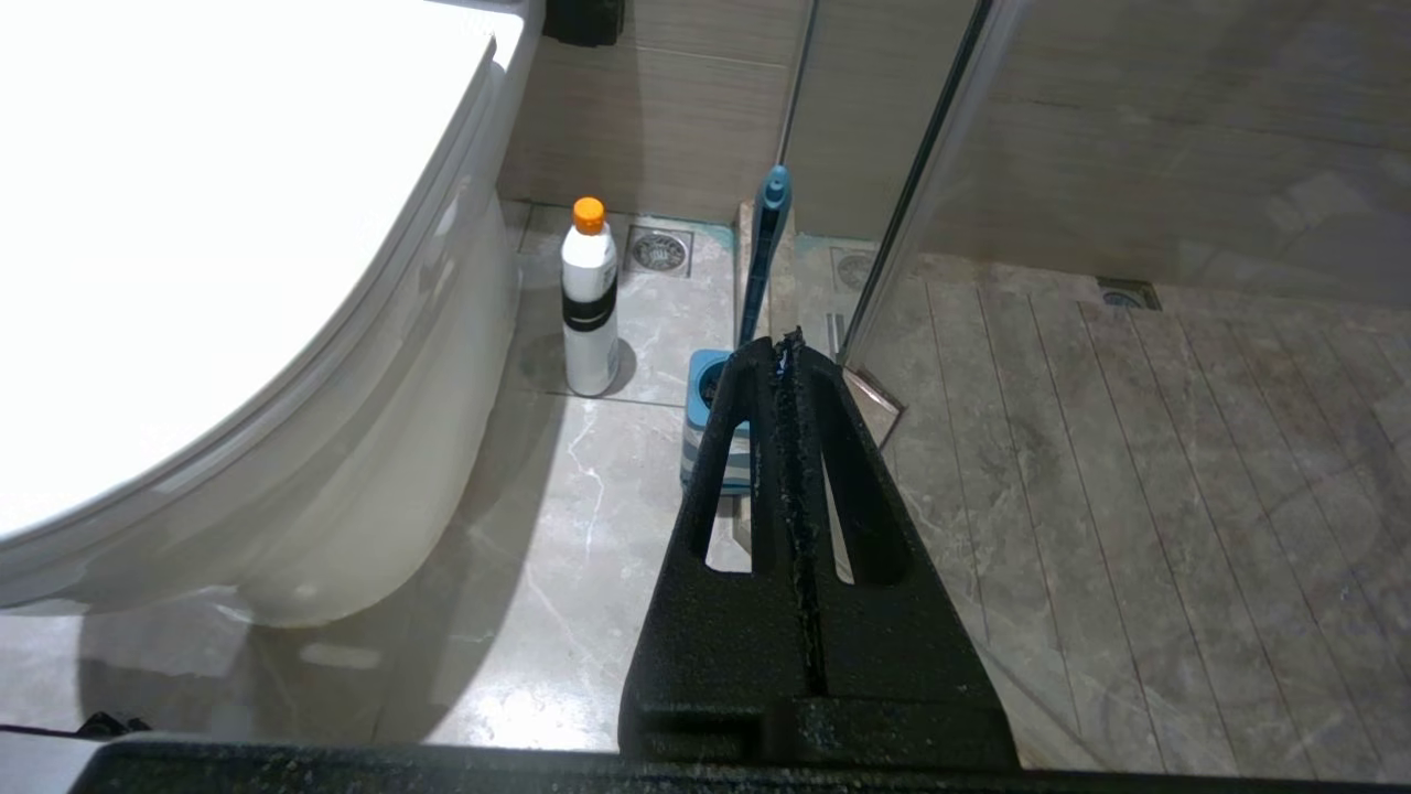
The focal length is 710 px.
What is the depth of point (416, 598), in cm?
74.1
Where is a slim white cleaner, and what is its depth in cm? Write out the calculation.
Location: (591, 303)
Edges: (562, 296), (616, 296)
Span in pixels = 616 - 562 = 54 px
Physical span: about 6.2 cm
Distance = focal length * physical span / span in pixels = 710 * 6.2 / 54 = 81.5 cm
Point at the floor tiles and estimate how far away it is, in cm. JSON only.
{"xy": [574, 518], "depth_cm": 81.4}
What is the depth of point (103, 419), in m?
0.352
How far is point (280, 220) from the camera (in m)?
0.434
